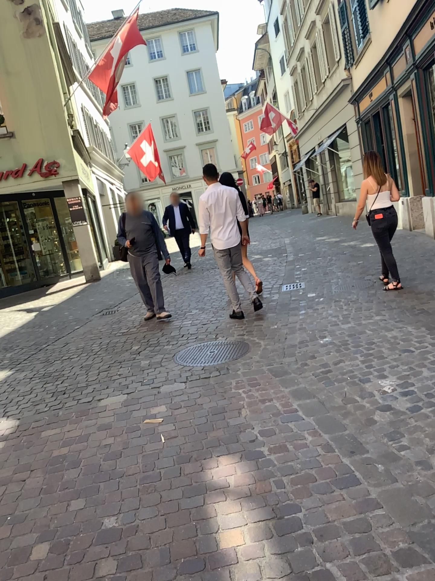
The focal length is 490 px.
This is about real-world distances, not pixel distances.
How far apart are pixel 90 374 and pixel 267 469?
241cm

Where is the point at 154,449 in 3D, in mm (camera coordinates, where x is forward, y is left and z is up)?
(2807, 371, -926)

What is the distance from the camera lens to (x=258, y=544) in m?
1.90

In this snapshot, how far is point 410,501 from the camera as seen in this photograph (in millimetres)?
2037

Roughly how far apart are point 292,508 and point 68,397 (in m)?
2.38

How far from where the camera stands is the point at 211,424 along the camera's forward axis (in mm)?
3012

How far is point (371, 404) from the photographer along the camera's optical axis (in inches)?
116

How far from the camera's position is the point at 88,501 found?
7.83 feet

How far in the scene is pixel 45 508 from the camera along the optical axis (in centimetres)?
239

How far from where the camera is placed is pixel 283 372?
3.74 meters

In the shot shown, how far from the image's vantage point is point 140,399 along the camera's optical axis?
360 cm

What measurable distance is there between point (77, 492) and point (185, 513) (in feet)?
2.16

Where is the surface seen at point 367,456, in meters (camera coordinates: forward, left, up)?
(2.42, -0.74, -0.83)

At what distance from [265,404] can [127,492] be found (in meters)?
1.13

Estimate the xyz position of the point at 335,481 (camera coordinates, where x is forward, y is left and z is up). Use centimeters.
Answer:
(225, -54, -89)

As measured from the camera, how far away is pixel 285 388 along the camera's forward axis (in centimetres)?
343
